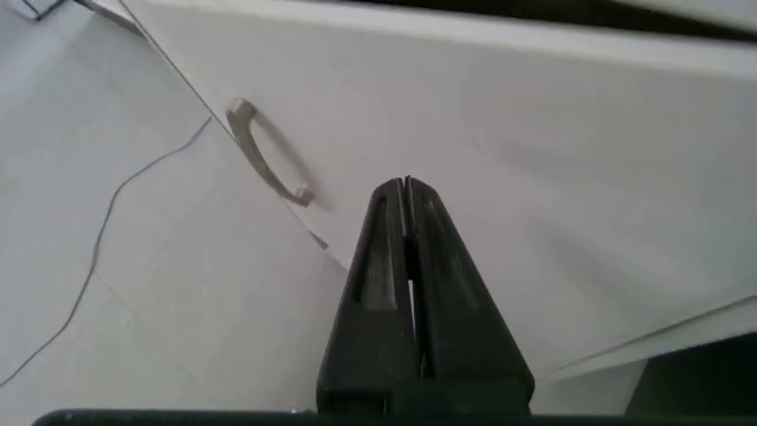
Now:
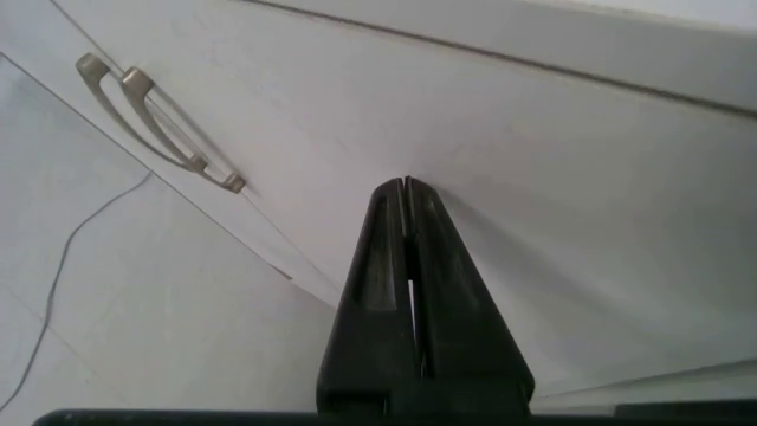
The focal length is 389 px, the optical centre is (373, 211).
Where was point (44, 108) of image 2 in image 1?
[96, 67]
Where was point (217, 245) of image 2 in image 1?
[256, 210]
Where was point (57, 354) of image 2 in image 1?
[101, 297]
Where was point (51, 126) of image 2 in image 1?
[102, 84]
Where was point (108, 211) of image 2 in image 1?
[153, 169]
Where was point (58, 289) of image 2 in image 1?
[104, 238]
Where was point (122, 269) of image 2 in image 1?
[164, 225]
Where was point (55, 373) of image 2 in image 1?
[99, 314]
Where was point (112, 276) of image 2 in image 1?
[155, 230]
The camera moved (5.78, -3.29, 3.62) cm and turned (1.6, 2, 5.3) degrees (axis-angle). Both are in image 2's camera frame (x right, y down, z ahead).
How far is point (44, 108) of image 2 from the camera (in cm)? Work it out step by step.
Match in image 1: (96, 67)
Lens distortion: small
Corrected for the turn = (96, 67) rotated by (-1.6, -2, -5.3) degrees = (66, 103)
Parallax in x = 66 - 44 = 22 px
Pixels from centre = 66 - 373 = -307 px
Depth = (focal length · move right - pixels from centre · move ahead) / parallax = (389 · 5.78 - (-307) · 3.62) / 22 = (2248.42 - (-1111.34)) / 22 = 3359.76 / 22 = 152.7 cm
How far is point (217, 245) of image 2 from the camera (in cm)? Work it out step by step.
Match in image 1: (256, 210)
Lens distortion: small
Corrected for the turn = (256, 210) rotated by (-1.6, -2, -5.3) degrees = (242, 232)
Parallax in x = 242 - 217 = 25 px
Pixels from centre = 242 - 373 = -131 px
Depth = (focal length · move right - pixels from centre · move ahead) / parallax = (389 · 5.78 - (-131) · 3.62) / 25 = (2248.42 - (-474.22)) / 25 = 2722.64 / 25 = 108.9 cm
